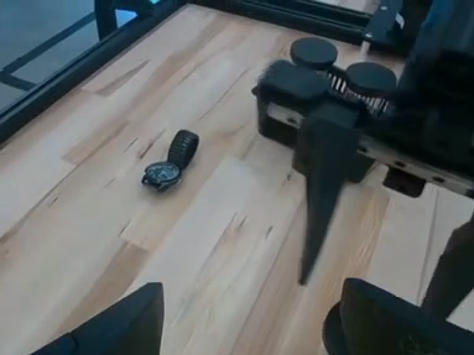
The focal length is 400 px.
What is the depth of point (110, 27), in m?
0.635
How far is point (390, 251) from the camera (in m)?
0.367
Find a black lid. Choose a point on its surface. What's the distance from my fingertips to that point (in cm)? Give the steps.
Where the fingertips would meet: at (257, 296), depth ≈ 11.0 cm
Black lid: at (312, 51), depth ≈ 38.9 cm
Forward = object depth - fingertip depth = 38.9 - 11.0 = 27.9 cm
Right of the fingertips ≈ 7.9 cm
Down from the fingertips ≈ -19.0 cm
Total distance = √(forward² + right² + down²) = √(27.9² + 7.9² + (-19.0)²) = 34.7 cm
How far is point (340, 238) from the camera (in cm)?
37.4
